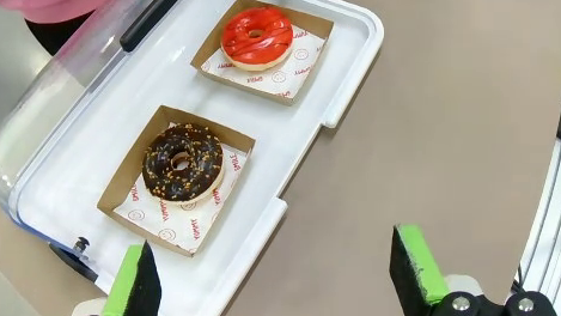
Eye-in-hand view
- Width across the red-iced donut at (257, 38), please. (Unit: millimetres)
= 89
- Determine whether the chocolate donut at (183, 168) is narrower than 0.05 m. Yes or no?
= No
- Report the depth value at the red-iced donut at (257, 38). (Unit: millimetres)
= 531
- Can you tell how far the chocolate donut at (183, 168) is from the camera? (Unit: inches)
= 18.0
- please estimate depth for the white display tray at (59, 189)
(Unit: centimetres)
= 49.6
